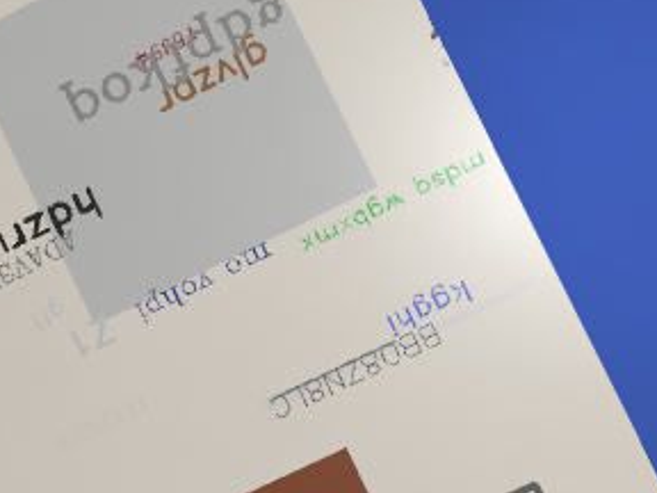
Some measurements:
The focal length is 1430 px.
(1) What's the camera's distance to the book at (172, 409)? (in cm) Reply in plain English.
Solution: Looking through the camera, the book at (172, 409) is about 19 centimeters away.
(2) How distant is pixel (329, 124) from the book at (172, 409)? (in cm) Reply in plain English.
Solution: Measured point to point, the book at (172, 409) and pixel (329, 124) are 4 centimeters apart.
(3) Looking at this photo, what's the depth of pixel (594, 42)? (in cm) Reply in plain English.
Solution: Pixel (594, 42) sits 21 centimeters from the camera.
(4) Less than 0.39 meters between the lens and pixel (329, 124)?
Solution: yes
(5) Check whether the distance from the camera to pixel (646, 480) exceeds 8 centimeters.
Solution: yes
